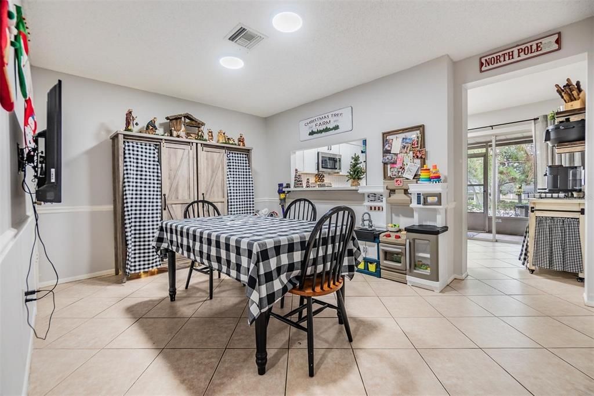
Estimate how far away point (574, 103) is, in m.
2.912
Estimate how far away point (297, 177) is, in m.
4.891
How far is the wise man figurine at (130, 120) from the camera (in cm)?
348.8
